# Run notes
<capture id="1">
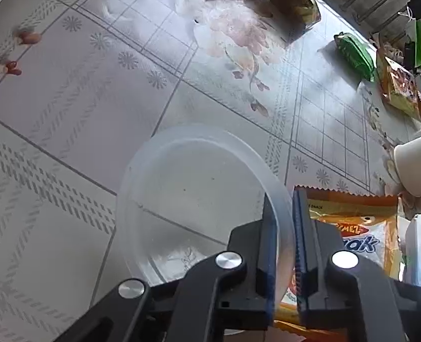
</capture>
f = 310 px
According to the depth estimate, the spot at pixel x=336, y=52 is 35.1 cm from the camera.
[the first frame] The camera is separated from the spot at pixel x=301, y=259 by 8.4 cm.
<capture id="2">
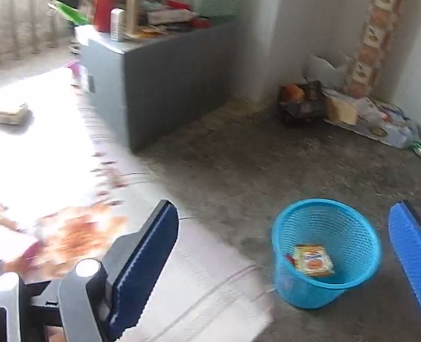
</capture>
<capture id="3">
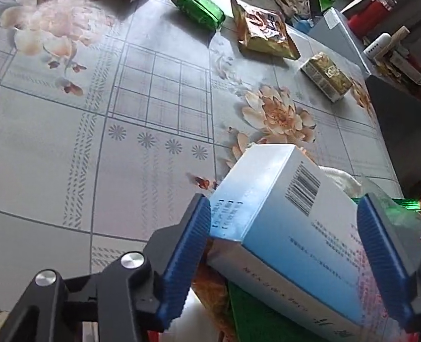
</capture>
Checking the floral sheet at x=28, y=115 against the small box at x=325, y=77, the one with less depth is the floral sheet.
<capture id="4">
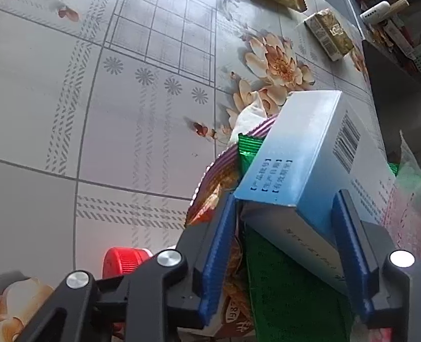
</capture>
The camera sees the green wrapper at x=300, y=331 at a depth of 12.6 cm.
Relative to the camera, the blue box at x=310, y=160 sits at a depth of 11.6 cm.
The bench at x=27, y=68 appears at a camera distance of 16.8 cm.
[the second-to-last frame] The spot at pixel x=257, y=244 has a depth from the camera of 12.4 cm.
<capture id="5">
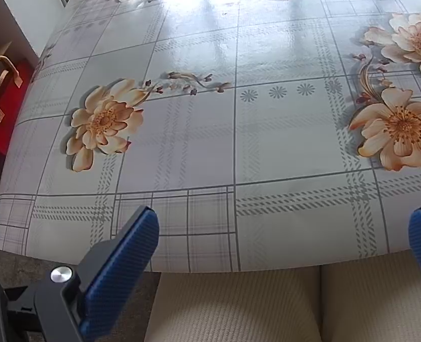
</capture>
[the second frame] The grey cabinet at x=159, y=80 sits 104.3 cm from the camera.
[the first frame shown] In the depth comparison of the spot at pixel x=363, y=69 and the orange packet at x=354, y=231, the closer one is the orange packet at x=354, y=231.
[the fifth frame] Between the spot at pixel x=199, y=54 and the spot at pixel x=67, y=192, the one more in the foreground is the spot at pixel x=67, y=192.
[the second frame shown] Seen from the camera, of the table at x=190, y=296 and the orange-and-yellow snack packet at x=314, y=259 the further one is the orange-and-yellow snack packet.
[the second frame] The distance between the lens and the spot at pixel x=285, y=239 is 74.5 cm.
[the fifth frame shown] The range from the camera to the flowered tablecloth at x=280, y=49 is 28.5 cm.
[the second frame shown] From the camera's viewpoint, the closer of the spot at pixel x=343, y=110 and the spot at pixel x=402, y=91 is the spot at pixel x=343, y=110.
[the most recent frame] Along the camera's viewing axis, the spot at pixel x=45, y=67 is 39.5 cm out.
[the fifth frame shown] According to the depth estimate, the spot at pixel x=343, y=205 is 19.5 cm from the camera.
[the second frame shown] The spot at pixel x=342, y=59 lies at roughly 154.1 cm from the camera.
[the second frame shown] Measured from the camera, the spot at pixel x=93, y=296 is 7.8 cm away.
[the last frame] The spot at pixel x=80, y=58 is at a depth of 37.7 cm.
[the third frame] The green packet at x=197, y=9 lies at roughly 34.9 cm from the camera.
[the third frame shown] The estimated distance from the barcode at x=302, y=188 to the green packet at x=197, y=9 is 29.2 cm.
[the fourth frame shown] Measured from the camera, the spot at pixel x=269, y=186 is 11.4 cm away.
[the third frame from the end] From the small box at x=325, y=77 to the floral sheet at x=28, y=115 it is 38.6 cm.
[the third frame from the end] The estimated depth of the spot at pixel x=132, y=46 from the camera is 29.6 cm.
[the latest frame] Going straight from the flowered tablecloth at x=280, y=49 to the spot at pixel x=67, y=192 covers 24.6 cm.
